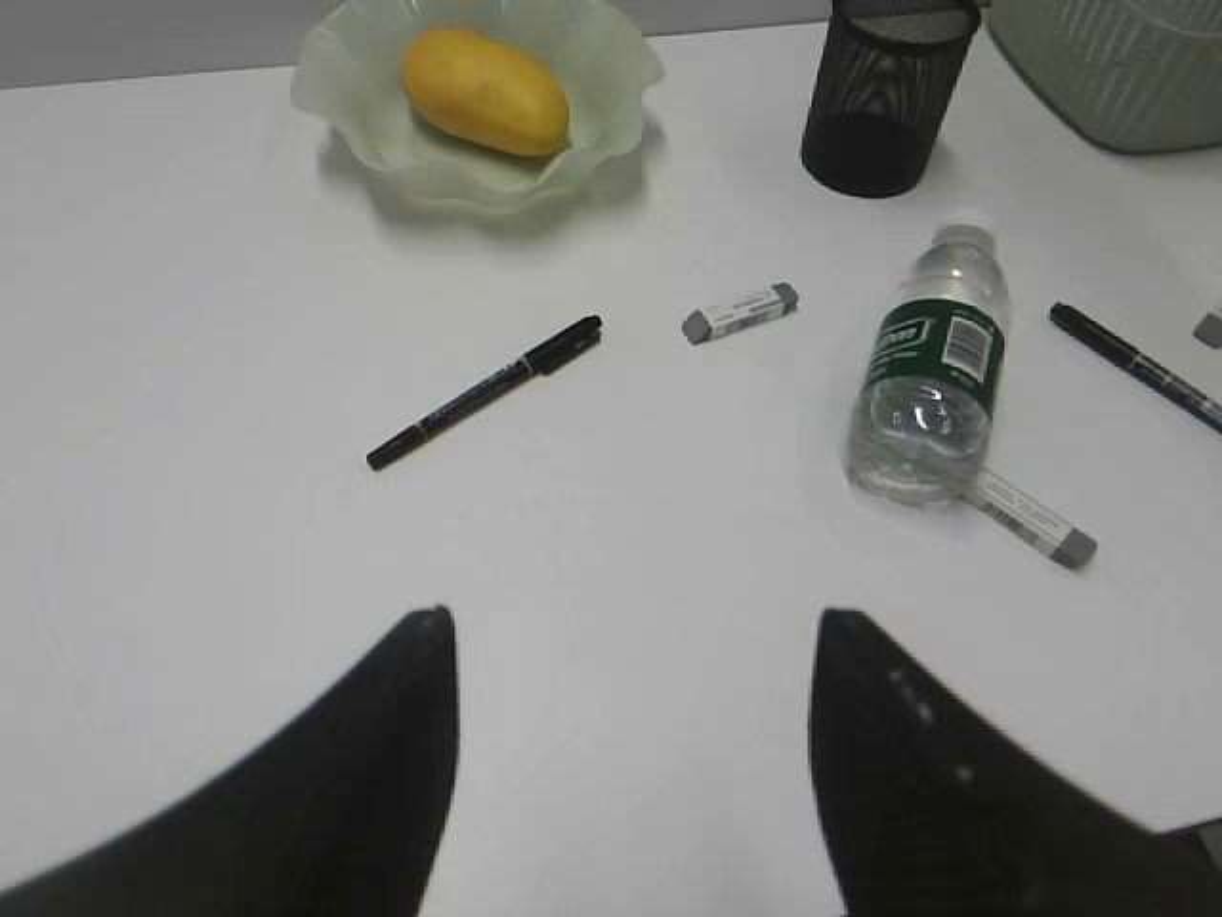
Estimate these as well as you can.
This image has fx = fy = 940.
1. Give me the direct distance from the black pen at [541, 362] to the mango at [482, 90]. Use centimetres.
About 18.3 centimetres
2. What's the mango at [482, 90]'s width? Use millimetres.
About 58 millimetres
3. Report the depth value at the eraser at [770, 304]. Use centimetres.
About 50.7 centimetres
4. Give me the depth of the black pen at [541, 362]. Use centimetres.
About 47.9 centimetres
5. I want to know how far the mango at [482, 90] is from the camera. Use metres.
About 0.552 metres
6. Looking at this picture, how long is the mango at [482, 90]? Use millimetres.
About 110 millimetres
